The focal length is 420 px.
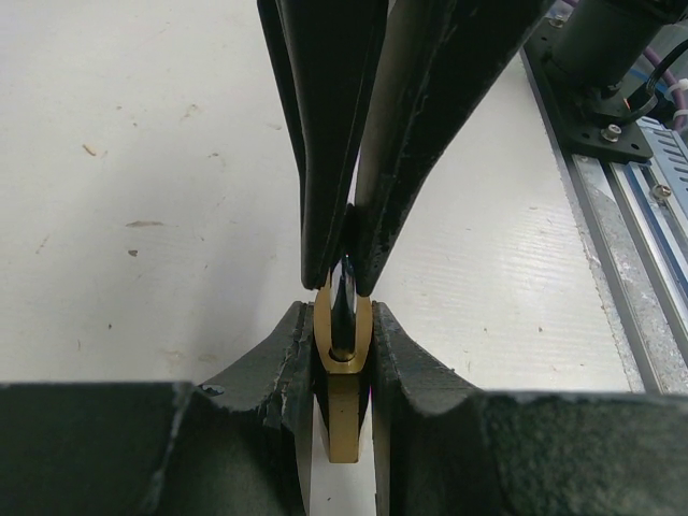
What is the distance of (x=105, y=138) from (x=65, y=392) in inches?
8.76

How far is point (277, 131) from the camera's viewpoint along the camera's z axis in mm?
246

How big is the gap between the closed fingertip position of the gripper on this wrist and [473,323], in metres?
0.08

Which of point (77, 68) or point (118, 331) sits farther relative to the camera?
point (77, 68)

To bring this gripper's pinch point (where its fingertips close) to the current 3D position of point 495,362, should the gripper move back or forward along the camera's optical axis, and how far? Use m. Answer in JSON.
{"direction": "forward", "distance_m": 0.037}

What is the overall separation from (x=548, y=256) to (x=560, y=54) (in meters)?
0.20

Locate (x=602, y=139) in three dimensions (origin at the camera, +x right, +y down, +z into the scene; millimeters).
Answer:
(185, -89, 300)

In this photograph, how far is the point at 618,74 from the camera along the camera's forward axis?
319 millimetres

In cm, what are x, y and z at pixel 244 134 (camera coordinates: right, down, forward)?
(-5.7, -7.2, 23.9)

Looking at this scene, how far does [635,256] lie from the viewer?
0.25m

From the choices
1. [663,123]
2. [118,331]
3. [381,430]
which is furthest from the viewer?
[663,123]

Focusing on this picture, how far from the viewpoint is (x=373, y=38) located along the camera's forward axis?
0.06 meters

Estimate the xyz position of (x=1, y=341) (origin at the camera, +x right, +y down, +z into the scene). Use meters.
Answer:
(-0.126, 0.029, 0.153)

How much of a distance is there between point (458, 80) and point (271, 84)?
23.0 cm

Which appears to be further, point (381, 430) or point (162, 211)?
point (162, 211)

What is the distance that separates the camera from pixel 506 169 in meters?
0.27

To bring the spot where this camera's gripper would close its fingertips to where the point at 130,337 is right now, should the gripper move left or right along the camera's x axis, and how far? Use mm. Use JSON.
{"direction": "left", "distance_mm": 83}

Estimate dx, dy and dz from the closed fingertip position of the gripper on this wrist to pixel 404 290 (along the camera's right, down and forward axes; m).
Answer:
(0.028, -0.005, 0.050)

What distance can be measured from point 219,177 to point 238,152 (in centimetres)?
2.2

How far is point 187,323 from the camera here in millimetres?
170

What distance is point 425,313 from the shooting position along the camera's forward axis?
0.637 feet

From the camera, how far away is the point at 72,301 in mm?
166

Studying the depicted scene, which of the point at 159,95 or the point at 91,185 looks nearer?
the point at 91,185

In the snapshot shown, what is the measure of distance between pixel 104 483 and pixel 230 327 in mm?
146

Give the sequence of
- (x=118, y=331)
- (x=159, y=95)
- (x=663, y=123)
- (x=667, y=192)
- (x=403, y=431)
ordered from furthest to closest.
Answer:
(x=663, y=123) > (x=667, y=192) > (x=159, y=95) > (x=118, y=331) > (x=403, y=431)

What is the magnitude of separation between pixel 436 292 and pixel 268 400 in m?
0.15

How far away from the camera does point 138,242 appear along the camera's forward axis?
187 mm
